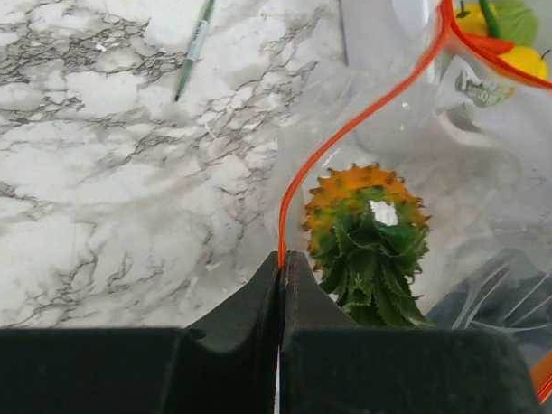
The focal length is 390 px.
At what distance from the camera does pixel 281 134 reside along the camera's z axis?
440mm

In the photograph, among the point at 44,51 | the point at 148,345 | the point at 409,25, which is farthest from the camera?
the point at 409,25

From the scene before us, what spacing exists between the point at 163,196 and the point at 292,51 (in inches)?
9.15

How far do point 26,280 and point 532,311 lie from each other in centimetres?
54.0

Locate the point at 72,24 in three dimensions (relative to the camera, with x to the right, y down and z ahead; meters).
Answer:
(-0.175, -0.157, 0.350)

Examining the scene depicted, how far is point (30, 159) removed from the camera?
1.060 feet

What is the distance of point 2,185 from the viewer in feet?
1.02

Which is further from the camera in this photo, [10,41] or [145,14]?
[145,14]

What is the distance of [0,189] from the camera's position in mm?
311

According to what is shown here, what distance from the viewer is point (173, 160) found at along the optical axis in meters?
0.38

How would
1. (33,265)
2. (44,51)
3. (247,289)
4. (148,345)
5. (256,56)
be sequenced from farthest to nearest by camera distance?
(256,56) → (44,51) → (33,265) → (247,289) → (148,345)

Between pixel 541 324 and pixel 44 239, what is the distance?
54.1cm

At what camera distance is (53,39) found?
1.122 ft

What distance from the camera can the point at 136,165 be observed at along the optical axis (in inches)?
14.24

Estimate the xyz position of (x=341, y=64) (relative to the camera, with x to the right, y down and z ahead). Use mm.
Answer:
(85, -182, 498)

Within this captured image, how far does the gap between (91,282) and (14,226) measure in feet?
0.23

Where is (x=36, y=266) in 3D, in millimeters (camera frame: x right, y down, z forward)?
(-185, 46, 316)

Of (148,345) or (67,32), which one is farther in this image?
(67,32)

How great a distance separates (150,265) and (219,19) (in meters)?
0.26

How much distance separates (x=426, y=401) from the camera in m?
0.03

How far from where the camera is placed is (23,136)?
32.2cm

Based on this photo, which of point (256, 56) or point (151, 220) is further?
point (256, 56)

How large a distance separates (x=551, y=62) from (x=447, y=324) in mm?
460
